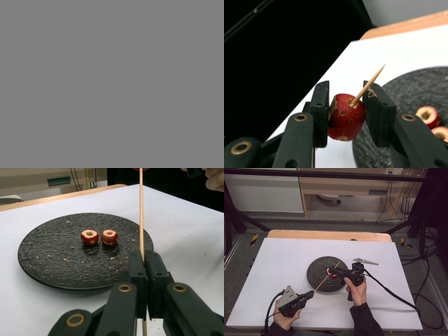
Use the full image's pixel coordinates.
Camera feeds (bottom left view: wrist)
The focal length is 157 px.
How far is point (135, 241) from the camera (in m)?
0.282
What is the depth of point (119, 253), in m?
0.259
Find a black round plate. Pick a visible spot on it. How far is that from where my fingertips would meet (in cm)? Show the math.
Where the fingertips would meet: pixel (140, 264), depth ≈ 11.4 cm
Black round plate: pixel (56, 257), depth ≈ 23.5 cm
Ahead = object depth - fingertip depth = 23.5 - 11.4 = 12.1 cm
Right of the fingertips ≈ -11.6 cm
Down from the fingertips ≈ -0.3 cm
Straight-line distance = sqrt(ahead^2 + right^2 + down^2) = sqrt(12.1^2 + (-11.6)^2 + (-0.3)^2) = 16.8 cm
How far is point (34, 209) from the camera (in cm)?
37.9
